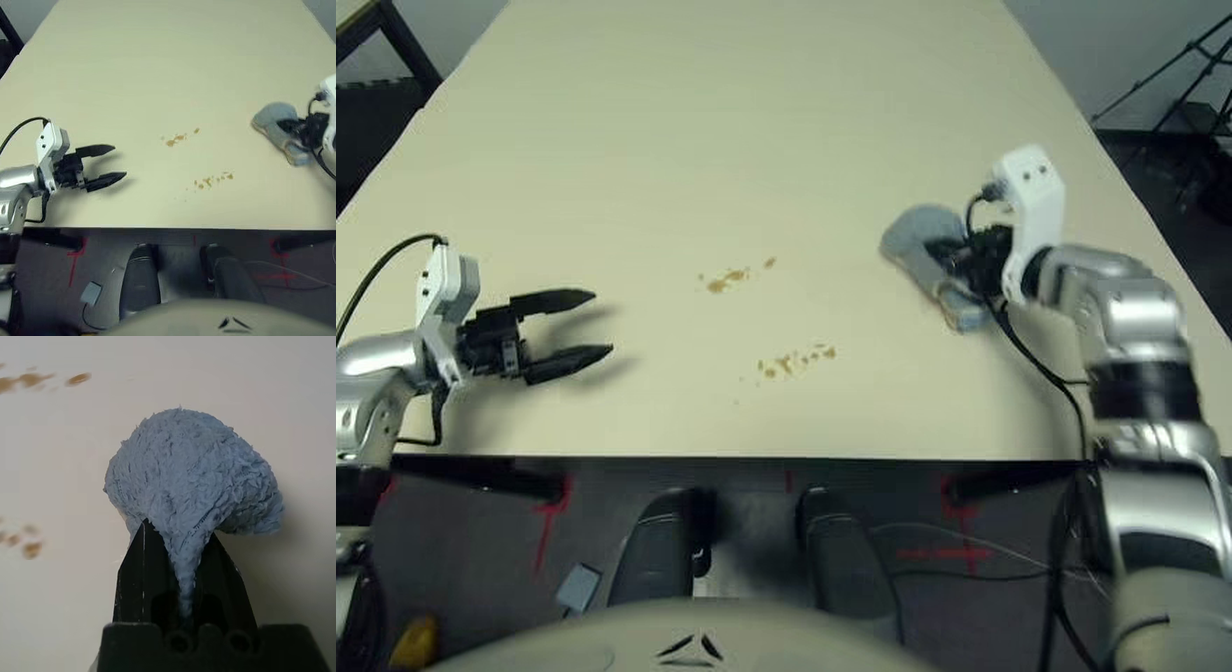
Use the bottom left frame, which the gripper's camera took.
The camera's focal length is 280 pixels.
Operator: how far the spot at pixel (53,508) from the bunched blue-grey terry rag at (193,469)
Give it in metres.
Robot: roughly 0.135 metres
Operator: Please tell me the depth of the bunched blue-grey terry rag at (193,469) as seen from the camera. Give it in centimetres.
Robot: Depth: 9.2 centimetres.
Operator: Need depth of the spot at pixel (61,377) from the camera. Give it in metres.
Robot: It's about 0.237 metres away.
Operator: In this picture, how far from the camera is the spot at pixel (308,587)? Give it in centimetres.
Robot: Estimated at 14.8 centimetres.
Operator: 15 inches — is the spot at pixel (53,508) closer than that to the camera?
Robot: Yes
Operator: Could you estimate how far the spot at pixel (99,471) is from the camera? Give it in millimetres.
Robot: About 194 millimetres from the camera.
